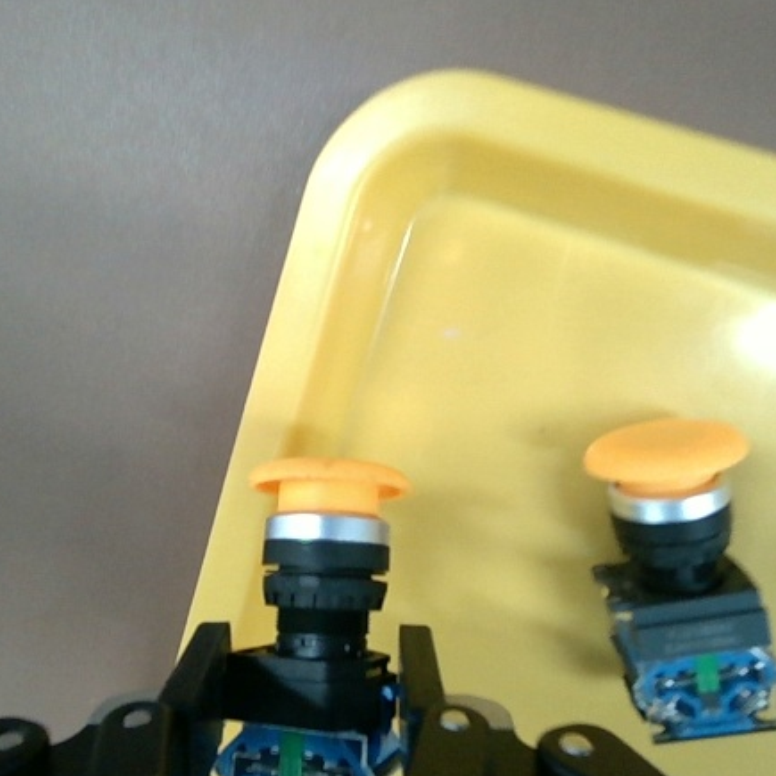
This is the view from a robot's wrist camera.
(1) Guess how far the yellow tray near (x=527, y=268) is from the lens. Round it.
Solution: Approx. 19 centimeters
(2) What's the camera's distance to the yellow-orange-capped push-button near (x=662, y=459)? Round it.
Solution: Approx. 17 centimeters
